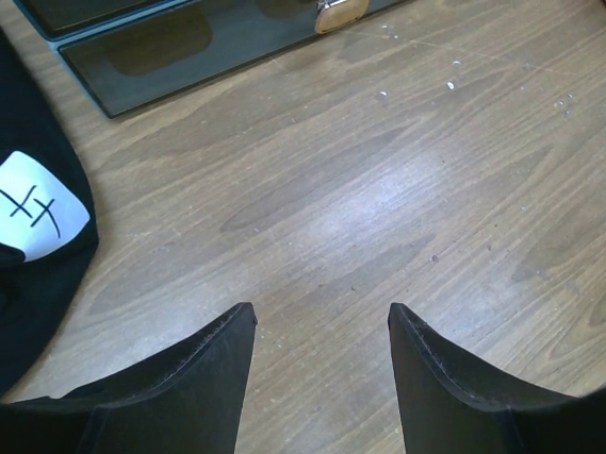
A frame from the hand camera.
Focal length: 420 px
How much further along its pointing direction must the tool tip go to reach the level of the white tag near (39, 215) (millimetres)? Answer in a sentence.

To be level with the white tag near (39, 215), the gripper must still advance 68 mm.

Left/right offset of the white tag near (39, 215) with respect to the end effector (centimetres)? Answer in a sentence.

To line the gripper up with the white tag near (39, 215), it needs to move 14.2 cm to the left.

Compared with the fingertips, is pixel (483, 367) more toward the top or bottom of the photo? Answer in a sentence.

Pixel (483, 367) is nearer the bottom of the photo than the fingertips.

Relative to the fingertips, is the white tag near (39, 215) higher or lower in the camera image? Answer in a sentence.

In the camera image, the white tag near (39, 215) appears higher than the fingertips.

